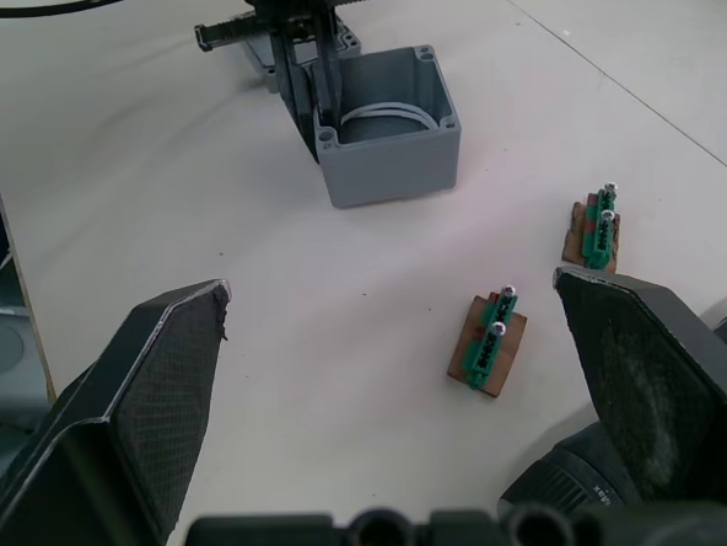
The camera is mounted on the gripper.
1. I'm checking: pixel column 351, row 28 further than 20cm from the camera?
yes
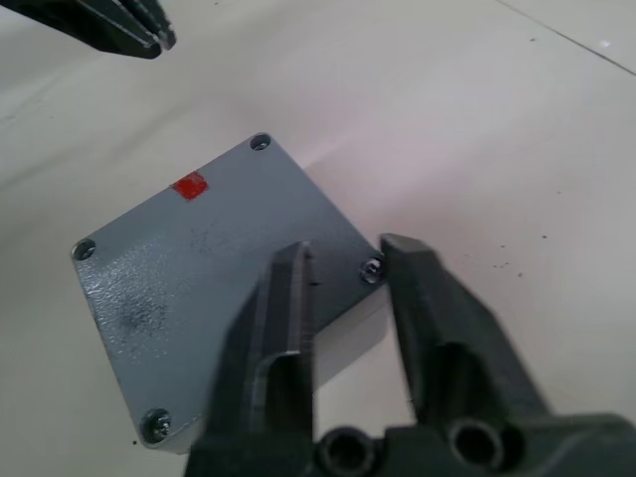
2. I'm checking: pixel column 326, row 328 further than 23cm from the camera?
no
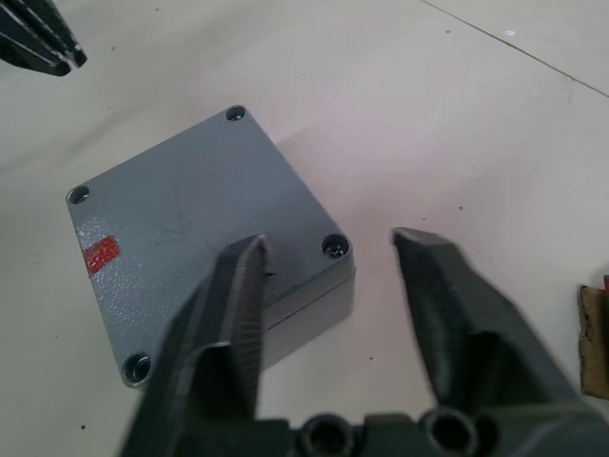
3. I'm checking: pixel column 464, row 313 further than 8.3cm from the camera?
no
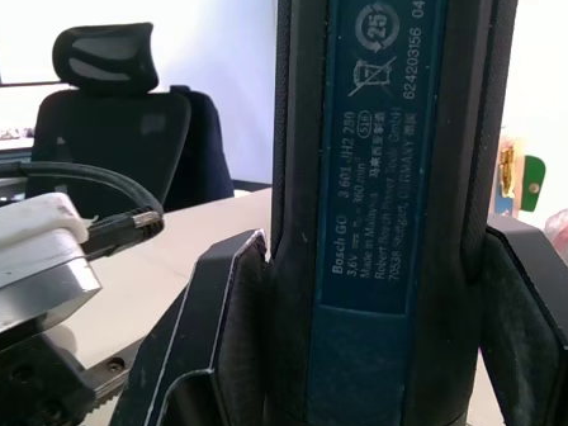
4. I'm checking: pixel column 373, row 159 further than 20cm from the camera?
no
